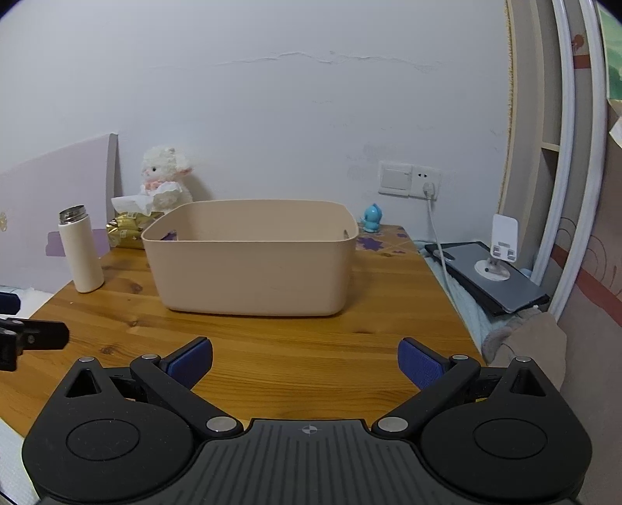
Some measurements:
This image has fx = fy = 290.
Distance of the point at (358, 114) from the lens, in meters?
0.653
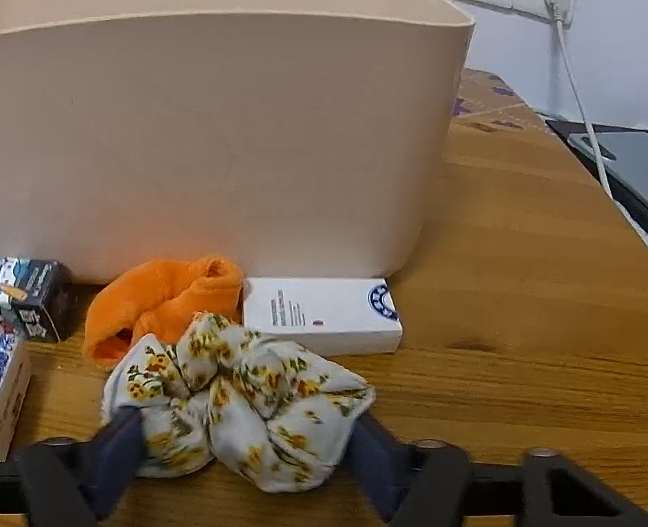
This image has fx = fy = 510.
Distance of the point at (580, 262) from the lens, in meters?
0.269
